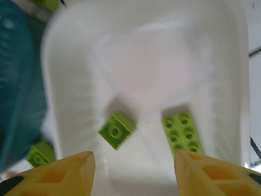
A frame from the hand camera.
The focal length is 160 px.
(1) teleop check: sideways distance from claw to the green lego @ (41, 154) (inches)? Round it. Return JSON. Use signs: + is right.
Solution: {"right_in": -5}
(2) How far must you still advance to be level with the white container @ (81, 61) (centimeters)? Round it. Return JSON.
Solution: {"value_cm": 14}
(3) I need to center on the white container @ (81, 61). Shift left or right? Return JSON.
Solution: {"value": "left"}
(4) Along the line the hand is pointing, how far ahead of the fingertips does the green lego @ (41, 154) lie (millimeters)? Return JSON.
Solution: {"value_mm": 104}
